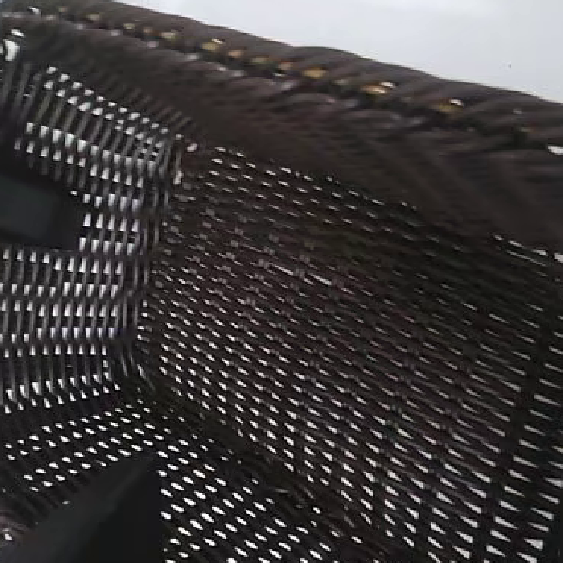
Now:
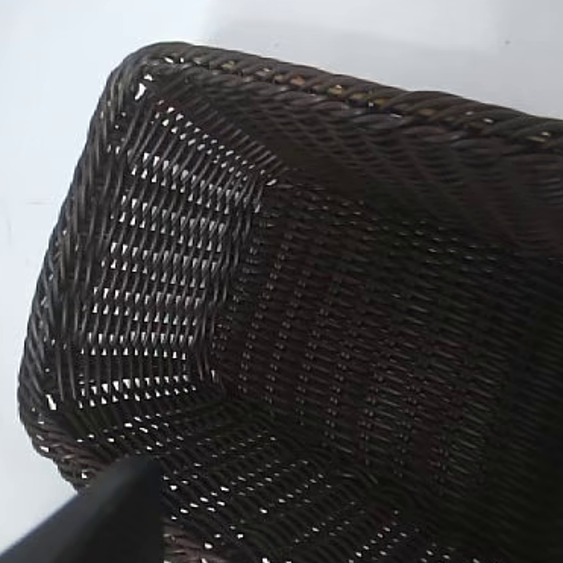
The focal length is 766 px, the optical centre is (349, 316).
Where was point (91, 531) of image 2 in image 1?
on the gripper
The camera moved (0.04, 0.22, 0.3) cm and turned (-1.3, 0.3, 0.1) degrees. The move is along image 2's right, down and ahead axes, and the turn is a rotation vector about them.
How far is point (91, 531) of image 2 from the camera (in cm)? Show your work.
Same point in image 1: it moves with the camera, so can't triangulate
Depth by eye ≈ 9.2 cm
